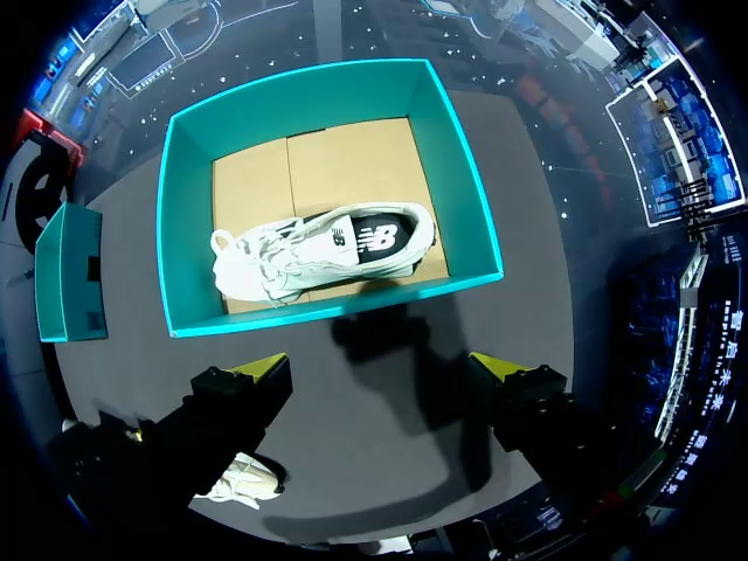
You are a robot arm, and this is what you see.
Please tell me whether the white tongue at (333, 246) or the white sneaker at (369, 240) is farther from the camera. The white sneaker.
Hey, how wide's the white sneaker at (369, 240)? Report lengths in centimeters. Around 7.2 centimeters.
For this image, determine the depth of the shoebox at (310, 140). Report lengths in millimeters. Around 357 millimeters.
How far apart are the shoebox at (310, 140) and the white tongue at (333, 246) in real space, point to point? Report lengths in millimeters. Around 223 millimeters.
